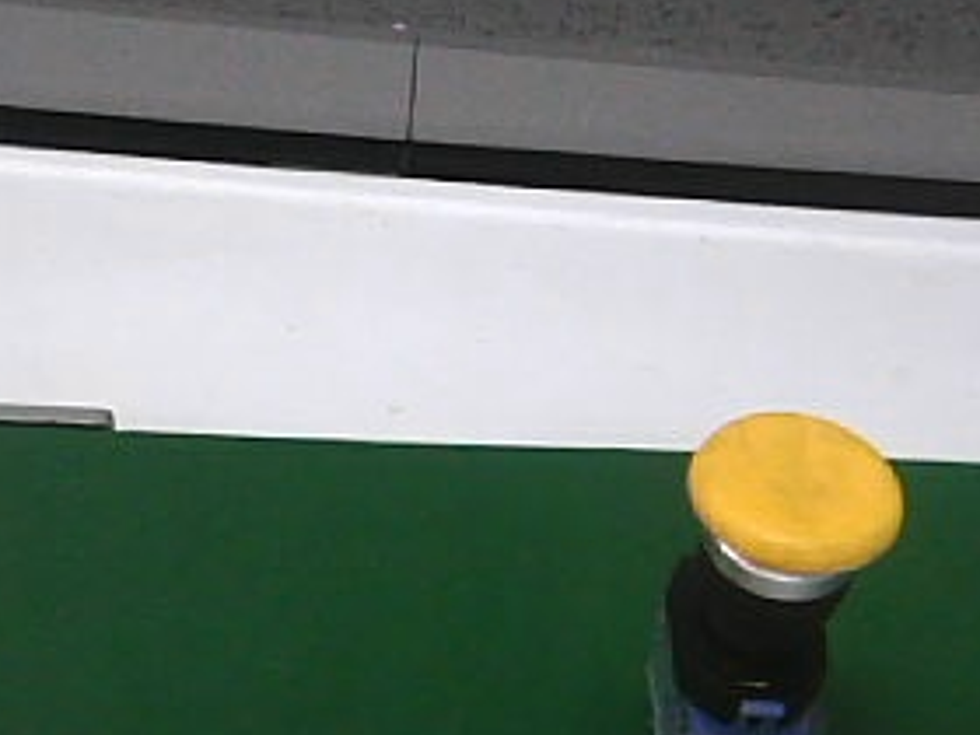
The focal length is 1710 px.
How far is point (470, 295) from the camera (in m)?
0.549
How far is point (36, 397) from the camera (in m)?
0.500
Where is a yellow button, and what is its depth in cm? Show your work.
Position in the image: (789, 484)
Edges: (691, 493), (901, 493)
Span in pixels = 901 - 691 = 210 px
Actual span: about 3.6 cm
Distance = focal length * actual span / span in pixels = 1710 * 3.6 / 210 = 29.3 cm
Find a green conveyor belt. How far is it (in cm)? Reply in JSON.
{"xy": [64, 722], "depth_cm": 34.3}
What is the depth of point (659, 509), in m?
0.399
